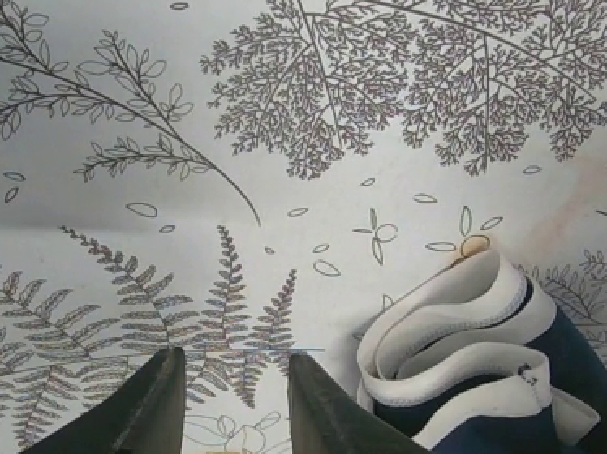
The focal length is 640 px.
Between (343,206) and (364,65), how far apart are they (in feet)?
0.13

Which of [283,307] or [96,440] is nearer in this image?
[96,440]

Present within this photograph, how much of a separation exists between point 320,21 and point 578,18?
0.07 metres

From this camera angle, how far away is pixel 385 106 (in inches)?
6.81

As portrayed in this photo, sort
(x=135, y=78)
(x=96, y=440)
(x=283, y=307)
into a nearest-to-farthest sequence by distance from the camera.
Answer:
(x=96, y=440), (x=135, y=78), (x=283, y=307)

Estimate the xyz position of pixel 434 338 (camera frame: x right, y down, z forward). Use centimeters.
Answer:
(4.3, 3.7, 21.3)

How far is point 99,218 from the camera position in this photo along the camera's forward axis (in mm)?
169

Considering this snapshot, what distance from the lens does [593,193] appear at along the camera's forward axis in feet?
0.68

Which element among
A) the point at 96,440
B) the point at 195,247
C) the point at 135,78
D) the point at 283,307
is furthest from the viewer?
the point at 283,307

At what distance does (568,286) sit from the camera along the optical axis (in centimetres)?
22.8

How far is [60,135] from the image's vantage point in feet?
0.51

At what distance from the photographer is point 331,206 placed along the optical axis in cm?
18.5

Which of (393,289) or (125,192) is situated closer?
(125,192)

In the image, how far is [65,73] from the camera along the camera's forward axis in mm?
147

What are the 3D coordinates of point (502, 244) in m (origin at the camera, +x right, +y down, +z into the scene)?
(0.063, 0.006, 0.210)

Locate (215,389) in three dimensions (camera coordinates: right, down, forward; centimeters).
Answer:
(-3.1, 5.6, 21.5)

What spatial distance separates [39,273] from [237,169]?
63 mm

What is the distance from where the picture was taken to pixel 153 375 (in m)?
0.12

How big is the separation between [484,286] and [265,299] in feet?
0.24

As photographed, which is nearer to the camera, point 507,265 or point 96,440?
point 96,440

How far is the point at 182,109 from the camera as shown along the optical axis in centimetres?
15.9

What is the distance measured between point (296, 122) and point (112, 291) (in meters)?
0.07

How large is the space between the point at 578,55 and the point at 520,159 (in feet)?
0.10
